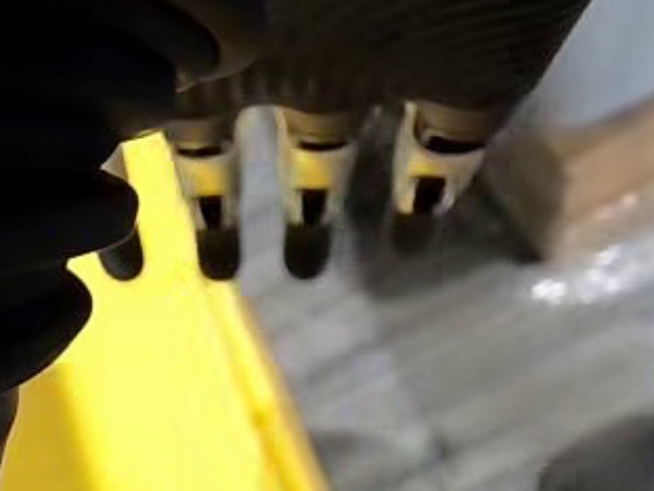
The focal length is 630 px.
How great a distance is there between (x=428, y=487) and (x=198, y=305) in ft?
0.90

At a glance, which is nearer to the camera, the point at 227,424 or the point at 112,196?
the point at 112,196

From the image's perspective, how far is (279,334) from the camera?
0.64 meters

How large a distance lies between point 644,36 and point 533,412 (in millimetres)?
308

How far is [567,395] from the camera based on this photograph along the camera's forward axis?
563 mm

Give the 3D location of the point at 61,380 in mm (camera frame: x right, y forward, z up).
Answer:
(-204, 461, -102)

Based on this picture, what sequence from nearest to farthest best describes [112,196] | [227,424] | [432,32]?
[112,196]
[432,32]
[227,424]

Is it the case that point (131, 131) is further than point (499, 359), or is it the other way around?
point (499, 359)

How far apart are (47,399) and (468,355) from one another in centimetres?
36.7

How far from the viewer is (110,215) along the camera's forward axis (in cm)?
6.2

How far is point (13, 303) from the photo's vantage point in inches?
2.23

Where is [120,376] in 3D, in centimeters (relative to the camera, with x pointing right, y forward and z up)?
(-15.3, 45.2, -9.6)

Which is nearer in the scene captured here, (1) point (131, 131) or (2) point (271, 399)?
(1) point (131, 131)

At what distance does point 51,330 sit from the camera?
0.198ft

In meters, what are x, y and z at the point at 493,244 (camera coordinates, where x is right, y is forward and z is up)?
(0.148, 0.618, -0.002)

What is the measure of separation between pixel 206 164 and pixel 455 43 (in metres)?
0.06

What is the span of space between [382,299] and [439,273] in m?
0.06

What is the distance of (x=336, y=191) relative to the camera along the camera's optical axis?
0.514ft

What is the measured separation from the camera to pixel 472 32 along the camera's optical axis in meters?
0.10

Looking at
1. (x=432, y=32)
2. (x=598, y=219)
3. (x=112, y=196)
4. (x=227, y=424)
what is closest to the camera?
(x=112, y=196)

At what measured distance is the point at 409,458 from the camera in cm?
57.6

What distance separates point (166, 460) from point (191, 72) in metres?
0.41

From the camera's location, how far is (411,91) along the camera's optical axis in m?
0.11
